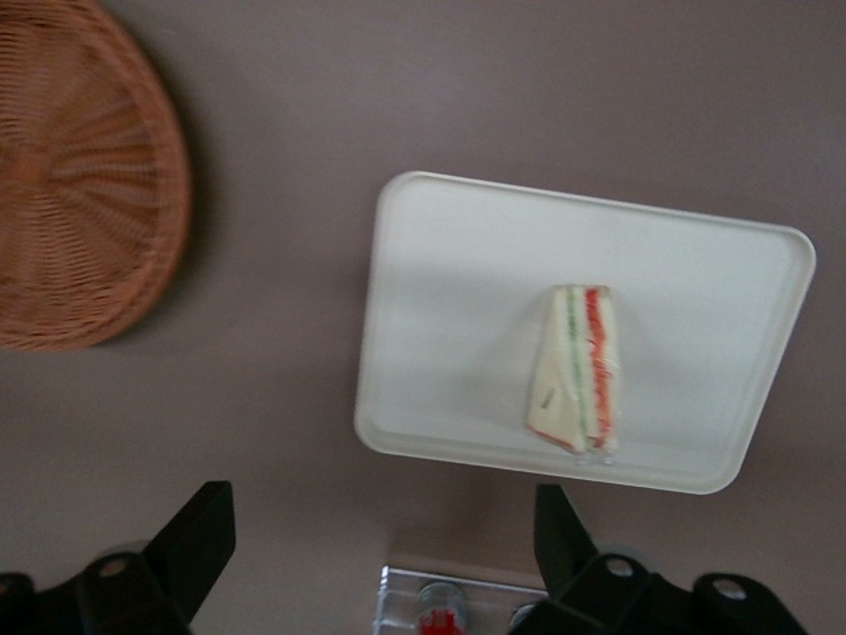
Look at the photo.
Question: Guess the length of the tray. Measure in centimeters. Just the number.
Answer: 38.3

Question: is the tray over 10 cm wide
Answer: Yes

